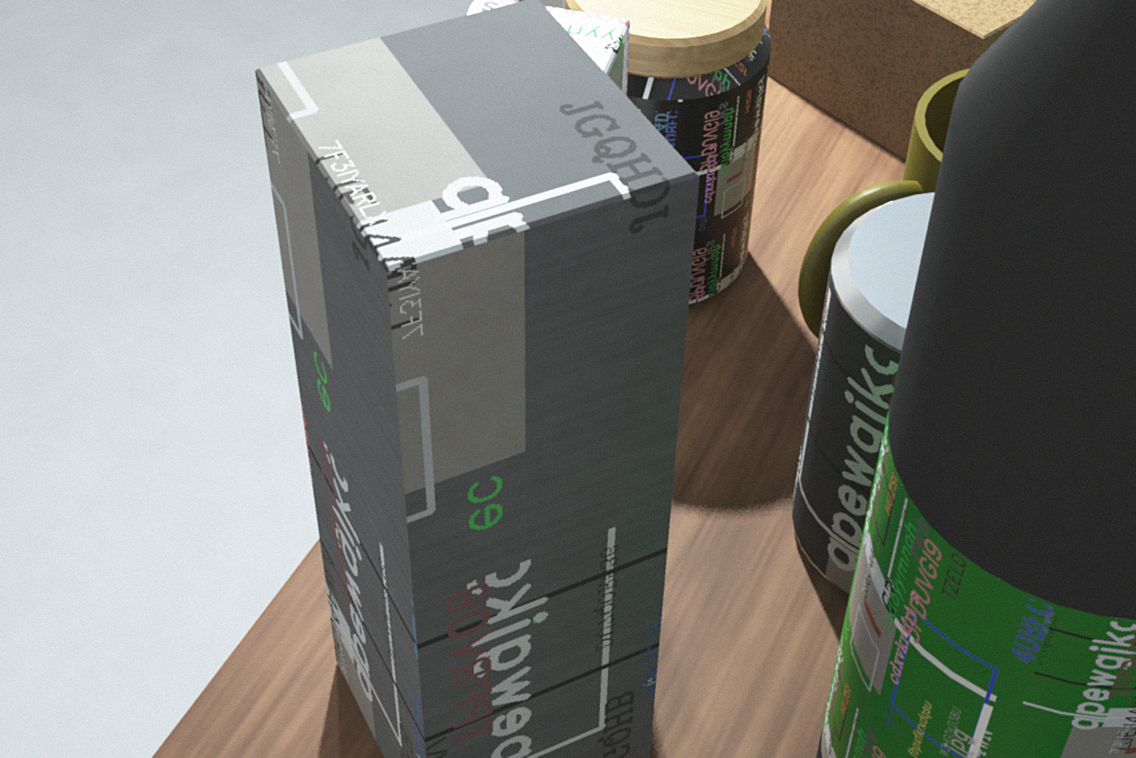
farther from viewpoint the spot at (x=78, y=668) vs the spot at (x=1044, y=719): the spot at (x=78, y=668)
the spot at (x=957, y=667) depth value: 34.4 cm
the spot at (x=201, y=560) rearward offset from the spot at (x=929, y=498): 112.8 cm
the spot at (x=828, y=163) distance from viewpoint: 67.1 cm
